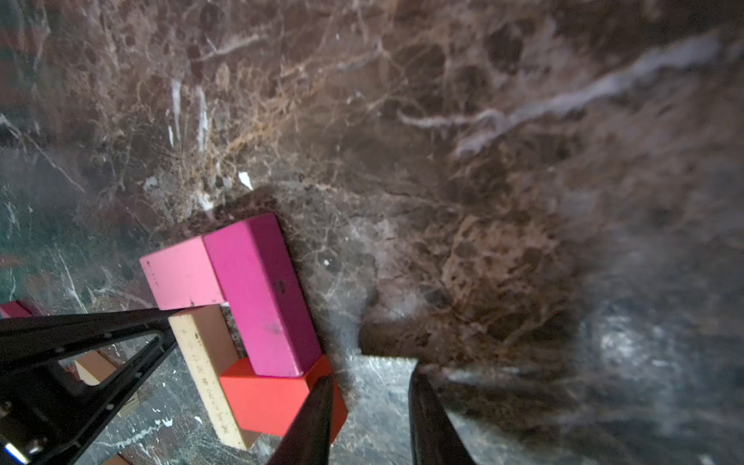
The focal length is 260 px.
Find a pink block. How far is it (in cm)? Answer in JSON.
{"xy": [246, 249], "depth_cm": 9.6}
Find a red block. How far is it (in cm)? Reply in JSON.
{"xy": [264, 399], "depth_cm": 11.5}
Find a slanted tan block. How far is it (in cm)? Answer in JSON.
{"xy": [200, 326], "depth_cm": 13.1}
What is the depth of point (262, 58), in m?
0.090
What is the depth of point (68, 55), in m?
0.146
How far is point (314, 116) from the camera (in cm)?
8.7
